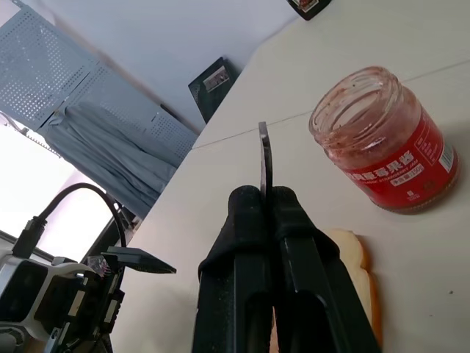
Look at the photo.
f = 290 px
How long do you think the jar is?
9.2cm
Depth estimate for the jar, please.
15.4cm
